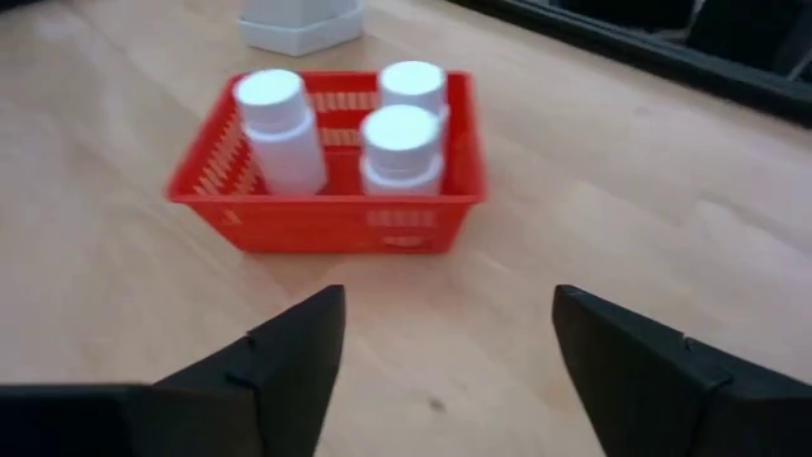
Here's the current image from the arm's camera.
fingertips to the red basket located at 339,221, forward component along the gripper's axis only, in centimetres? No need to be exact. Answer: 10 cm
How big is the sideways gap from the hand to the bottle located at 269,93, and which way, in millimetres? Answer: left by 85 mm
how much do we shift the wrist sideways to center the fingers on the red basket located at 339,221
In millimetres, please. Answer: left by 45 mm
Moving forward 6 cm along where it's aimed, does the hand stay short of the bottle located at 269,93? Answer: yes
